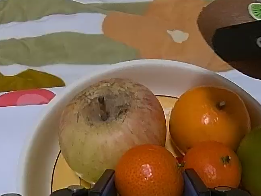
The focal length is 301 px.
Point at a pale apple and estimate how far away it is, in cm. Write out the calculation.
Position in the image: (111, 128)
Edges: (59, 149), (157, 99)
Size in pixels = sqrt((157 - 59)**2 + (149 - 99)**2) = 110 px
Real size ~ 7.0 cm
Depth = focal length * real size / size in pixels = 301 * 7.0 / 110 = 19.2 cm
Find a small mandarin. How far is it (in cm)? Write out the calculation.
Position in the image: (149, 178)
Edges: (118, 191), (180, 169)
Size in pixels = sqrt((180 - 118)**2 + (191 - 169)**2) = 66 px
Real size ~ 3.2 cm
Depth = focal length * real size / size in pixels = 301 * 3.2 / 66 = 14.6 cm
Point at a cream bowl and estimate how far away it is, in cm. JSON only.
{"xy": [34, 148], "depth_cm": 19.9}
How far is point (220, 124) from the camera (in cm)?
20.2
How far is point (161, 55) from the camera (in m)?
0.542
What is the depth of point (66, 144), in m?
0.180
